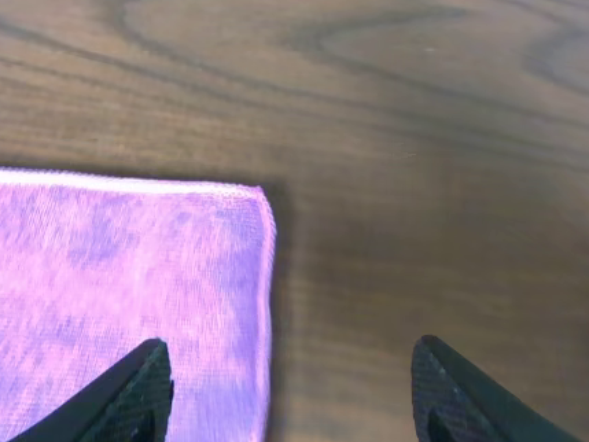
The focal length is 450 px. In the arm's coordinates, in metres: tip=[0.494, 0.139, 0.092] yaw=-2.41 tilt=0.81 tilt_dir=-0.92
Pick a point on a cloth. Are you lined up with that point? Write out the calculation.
Cloth: pixel (25, 269)
Going straight down, the gripper lands at: (267, 378)
Offset right in the picture ≈ -0.106 m
Offset up in the picture ≈ 0.042 m
Picture right, in the arm's axes = (cos(yaw), sin(yaw)) = (cos(-2.41), sin(-2.41)) = (-0.744, -0.668)
Picture up, in the arm's axes = (-sin(yaw), cos(yaw)) = (0.668, -0.744)
Move = offset right × picture right + offset up × picture up = -0.106 × (-0.744, -0.668) + 0.042 × (0.668, -0.744) = (0.107, 0.040) m
Goal = tip + move = (0.494, 0.139) + (0.107, 0.040) = (0.601, 0.179) m
Distance to move = √(0.107² + 0.040²) = 0.114 m
Lined up (within 0.02 m)? 0.114 ≥ 0.02, so no
